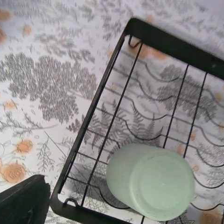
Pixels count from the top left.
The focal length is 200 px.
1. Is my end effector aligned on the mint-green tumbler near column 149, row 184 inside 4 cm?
No
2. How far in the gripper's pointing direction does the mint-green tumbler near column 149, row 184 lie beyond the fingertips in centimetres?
5.6 cm from the fingertips.
